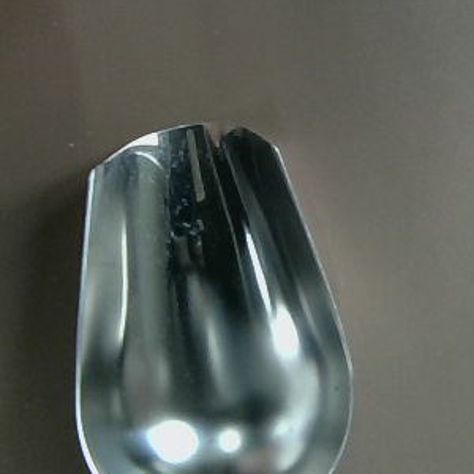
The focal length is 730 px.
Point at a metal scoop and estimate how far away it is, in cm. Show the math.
Position in the image: (214, 379)
Opposite edges: (78, 342), (343, 342)
Size in the image = 343 - 78 = 265 px
Physical size ~ 9.6 cm
Depth = focal length * physical size / size in the image = 730 * 9.6 / 265 = 26.4 cm
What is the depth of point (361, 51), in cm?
28.5
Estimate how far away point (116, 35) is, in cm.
28.1
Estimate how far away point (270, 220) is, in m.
0.273
